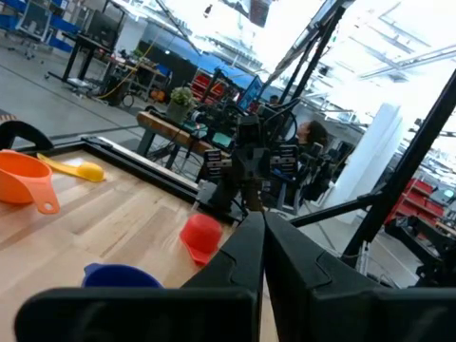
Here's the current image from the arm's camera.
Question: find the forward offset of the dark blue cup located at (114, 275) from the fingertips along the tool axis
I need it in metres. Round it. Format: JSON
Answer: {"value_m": 0.15}

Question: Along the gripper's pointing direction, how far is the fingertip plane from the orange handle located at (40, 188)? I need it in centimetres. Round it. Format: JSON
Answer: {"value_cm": 28}

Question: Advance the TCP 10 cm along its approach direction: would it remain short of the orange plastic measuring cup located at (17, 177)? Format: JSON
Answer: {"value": true}

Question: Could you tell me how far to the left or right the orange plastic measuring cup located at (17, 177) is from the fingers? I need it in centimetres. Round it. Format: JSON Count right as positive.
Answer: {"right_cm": -30}

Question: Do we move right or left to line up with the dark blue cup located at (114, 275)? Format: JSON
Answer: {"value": "left"}

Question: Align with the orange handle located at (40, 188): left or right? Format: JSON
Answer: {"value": "left"}

